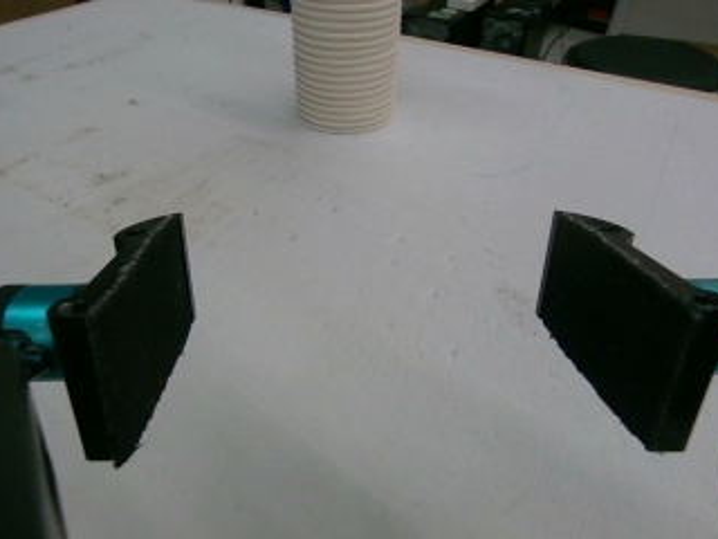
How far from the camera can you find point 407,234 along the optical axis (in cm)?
25.9

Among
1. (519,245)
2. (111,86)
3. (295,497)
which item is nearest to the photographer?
(295,497)

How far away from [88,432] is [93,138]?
320mm

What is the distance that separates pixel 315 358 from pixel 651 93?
363 millimetres

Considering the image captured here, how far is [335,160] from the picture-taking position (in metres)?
0.31

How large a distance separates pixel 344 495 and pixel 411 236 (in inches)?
5.42

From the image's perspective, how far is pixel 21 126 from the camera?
344 mm

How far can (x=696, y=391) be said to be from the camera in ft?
0.26

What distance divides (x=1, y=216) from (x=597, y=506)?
31.6cm

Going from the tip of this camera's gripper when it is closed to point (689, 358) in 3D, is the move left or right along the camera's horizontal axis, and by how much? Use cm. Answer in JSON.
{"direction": "right", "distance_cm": 4.8}

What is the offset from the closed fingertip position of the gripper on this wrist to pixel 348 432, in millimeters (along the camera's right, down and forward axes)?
(-5, 52, 63)

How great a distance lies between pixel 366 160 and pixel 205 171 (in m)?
0.10

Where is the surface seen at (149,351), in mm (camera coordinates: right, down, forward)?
(-38, 15, 87)

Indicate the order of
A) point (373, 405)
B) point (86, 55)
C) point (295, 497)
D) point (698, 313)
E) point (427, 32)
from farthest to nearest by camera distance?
point (427, 32), point (86, 55), point (373, 405), point (295, 497), point (698, 313)

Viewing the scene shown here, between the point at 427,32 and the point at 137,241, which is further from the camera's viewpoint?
the point at 427,32

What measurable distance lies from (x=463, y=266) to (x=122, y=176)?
21.4cm

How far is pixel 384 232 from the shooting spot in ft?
0.85

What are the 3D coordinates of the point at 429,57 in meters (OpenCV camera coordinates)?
(0.065, -0.196, 0.455)

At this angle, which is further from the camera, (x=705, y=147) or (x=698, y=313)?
(x=705, y=147)

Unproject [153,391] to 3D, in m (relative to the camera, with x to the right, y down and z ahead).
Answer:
(-0.038, 0.023, 0.088)

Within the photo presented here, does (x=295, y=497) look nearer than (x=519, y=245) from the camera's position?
Yes

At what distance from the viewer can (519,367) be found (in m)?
0.20

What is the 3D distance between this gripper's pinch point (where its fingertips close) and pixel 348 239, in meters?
0.14

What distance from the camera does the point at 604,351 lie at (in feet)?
0.31

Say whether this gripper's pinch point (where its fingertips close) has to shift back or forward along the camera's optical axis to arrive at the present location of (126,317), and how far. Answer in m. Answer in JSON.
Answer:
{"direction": "back", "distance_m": 0.034}

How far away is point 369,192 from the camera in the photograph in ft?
0.94

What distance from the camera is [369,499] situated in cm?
15.8
